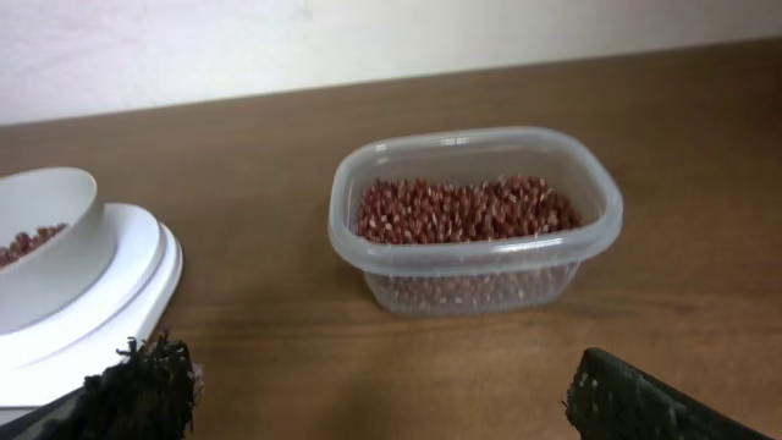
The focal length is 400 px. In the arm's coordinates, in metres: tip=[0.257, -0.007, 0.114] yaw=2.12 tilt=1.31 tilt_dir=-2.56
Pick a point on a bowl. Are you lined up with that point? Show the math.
Bowl: at (50, 197)
Going straight down, the gripper lands: below the picture
Offset right in the picture ≈ -0.255 m
Offset up in the picture ≈ 0.179 m
Picture right, in the arm's axes = (cos(yaw), sin(yaw)) = (cos(2.12), sin(2.12)) = (-0.522, 0.853)
Picture up, in the arm's axes = (-sin(yaw), cos(yaw)) = (-0.853, -0.522)
Move = offset right × picture right + offset up × picture up = -0.255 × (-0.522, 0.853) + 0.179 × (-0.853, -0.522) = (-0.020, -0.311) m
Goal = tip + move = (0.257, -0.007) + (-0.020, -0.311) = (0.237, -0.318) m
Length of the move = √((-0.020)² + (-0.311)²) = 0.312 m
Lined up (within 0.02 m)? 0.312 ≥ 0.02, so no
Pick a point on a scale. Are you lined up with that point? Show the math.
Scale: at (61, 350)
Going straight down, the gripper lands: below the picture
Offset right in the picture ≈ -0.204 m
Offset up in the picture ≈ 0.077 m
Picture right, in the arm's axes = (cos(yaw), sin(yaw)) = (cos(2.12), sin(2.12)) = (-0.522, 0.853)
Picture up, in the arm's axes = (-sin(yaw), cos(yaw)) = (-0.853, -0.522)
Move = offset right × picture right + offset up × picture up = -0.204 × (-0.522, 0.853) + 0.077 × (-0.853, -0.522) = (0.041, -0.214) m
Goal = tip + move = (0.257, -0.007) + (0.041, -0.214) = (0.298, -0.221) m
Length of the move = √(0.041² + (-0.214)²) = 0.218 m
Lined up (within 0.02 m)? 0.218 ≥ 0.02, so no
